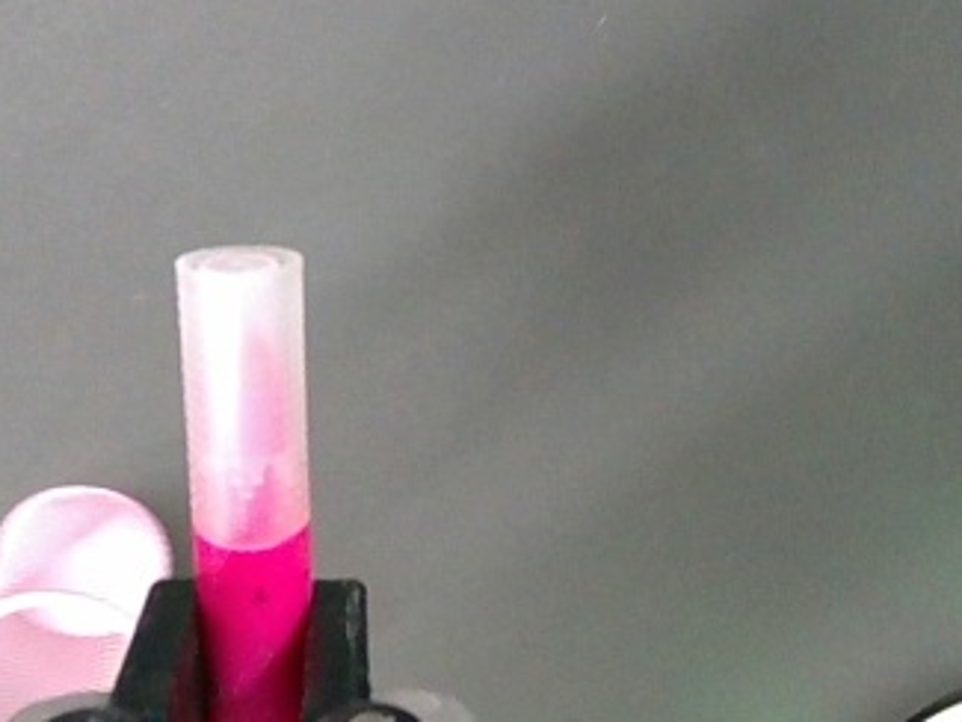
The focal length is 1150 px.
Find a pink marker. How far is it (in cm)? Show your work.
Pixel: (241, 294)
Endpoints: (202, 606), (308, 602)
Span in the image = sqrt((308 - 202)^2 + (606 - 602)^2) = 106 px
True span ≈ 1.4 cm
Depth = focal length * true span / span in the image = 1150 * 1.4 / 106 = 15.2 cm
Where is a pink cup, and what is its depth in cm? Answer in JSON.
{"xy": [75, 560], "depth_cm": 50.3}
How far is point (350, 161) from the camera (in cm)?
50.4
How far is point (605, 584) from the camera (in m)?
0.577
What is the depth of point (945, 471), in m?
0.570
